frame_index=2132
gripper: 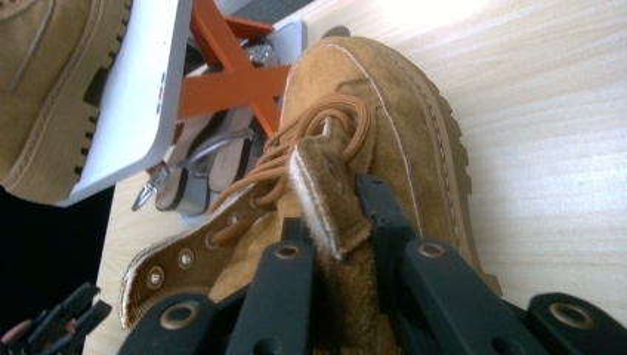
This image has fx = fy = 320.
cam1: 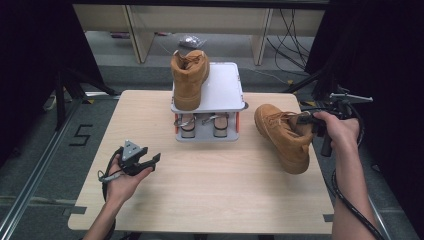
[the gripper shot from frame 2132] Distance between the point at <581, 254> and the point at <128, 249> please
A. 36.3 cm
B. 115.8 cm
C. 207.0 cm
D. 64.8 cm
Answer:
D.
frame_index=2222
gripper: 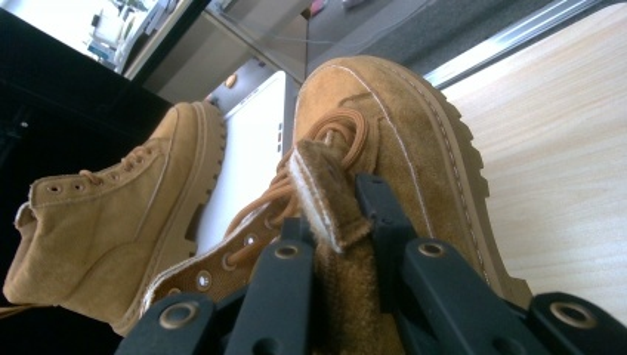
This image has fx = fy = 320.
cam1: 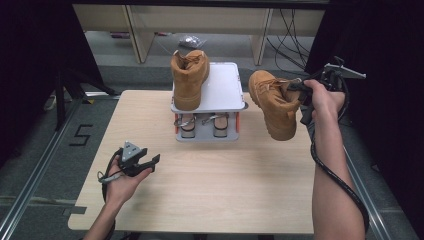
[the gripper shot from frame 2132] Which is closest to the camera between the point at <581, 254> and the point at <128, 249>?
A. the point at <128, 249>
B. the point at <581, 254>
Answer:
B.
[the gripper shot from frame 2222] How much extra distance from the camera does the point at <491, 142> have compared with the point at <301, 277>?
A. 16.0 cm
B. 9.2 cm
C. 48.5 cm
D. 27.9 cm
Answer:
D.
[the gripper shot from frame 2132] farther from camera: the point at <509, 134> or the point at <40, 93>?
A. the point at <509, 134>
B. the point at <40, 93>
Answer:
B.
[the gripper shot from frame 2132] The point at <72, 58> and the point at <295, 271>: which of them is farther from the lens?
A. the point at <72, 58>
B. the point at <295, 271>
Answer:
A.
